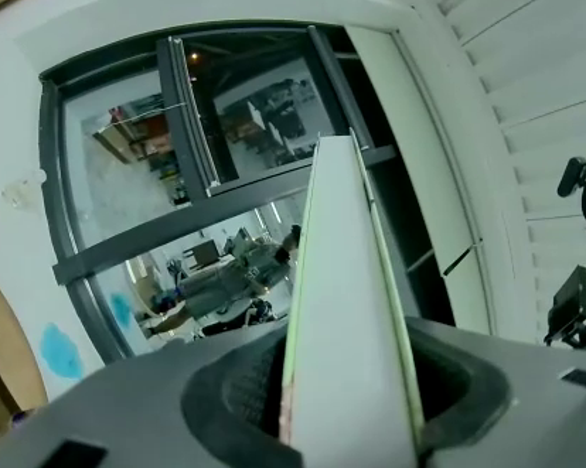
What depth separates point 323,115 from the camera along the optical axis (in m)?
0.959

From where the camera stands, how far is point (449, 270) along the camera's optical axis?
1.066 m

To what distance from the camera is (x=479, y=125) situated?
0.886 metres

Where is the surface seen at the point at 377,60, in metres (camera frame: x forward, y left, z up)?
(0.945, -0.456, 1.039)

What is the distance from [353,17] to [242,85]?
807 mm

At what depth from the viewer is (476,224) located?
1.103 meters

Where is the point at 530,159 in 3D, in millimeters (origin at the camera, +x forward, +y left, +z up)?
(779, -1498, 463)

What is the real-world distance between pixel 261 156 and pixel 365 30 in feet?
3.619

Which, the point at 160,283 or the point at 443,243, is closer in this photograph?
the point at 443,243

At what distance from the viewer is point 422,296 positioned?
1.330 m

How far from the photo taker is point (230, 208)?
2.537 feet

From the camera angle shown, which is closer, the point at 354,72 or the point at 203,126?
the point at 203,126

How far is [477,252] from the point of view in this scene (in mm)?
1134

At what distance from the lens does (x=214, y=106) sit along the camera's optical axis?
2.728ft

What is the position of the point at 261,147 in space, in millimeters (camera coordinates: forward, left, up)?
(880, 146, 368)

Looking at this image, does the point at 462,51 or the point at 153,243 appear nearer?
the point at 153,243

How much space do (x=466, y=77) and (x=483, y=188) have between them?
0.773 m

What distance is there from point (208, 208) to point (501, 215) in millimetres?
1613

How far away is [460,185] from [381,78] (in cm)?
86.0

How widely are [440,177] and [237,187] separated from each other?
115.5cm

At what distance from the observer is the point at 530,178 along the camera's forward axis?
826 mm
